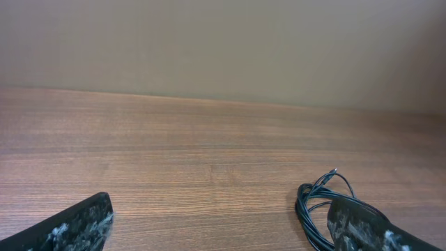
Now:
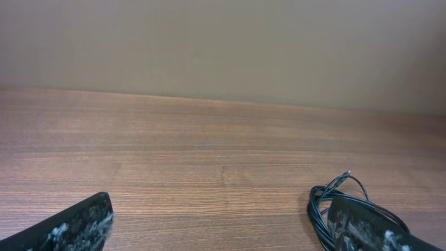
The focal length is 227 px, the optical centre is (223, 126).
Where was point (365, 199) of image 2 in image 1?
[351, 195]
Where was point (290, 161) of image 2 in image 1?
[279, 159]
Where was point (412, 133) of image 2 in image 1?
[396, 131]
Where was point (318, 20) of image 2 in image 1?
[305, 20]
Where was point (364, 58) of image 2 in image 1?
[350, 58]
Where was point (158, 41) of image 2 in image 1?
[146, 40]
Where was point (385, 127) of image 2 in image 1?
[370, 125]
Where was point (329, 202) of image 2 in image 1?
[316, 199]
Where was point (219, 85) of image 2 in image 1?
[209, 84]
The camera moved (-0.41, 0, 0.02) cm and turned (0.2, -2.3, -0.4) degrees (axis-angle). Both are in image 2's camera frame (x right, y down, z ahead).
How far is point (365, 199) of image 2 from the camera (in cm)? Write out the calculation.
Match in image 1: (351, 195)
Lens distortion: small
Corrected for the turn = (351, 195) rotated by (-0.2, 2.3, 0.4) degrees = (363, 198)
Parallax in x = 363 - 365 = -2 px, too small to triangulate
Depth ≈ 36.4 cm
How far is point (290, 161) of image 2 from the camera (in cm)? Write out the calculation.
Match in image 1: (279, 159)
Lens distortion: small
Corrected for the turn = (279, 159) rotated by (-0.2, 2.3, 0.4) degrees = (289, 161)
Parallax in x = 289 - 290 = -1 px, too small to triangulate
Depth ≈ 42.9 cm
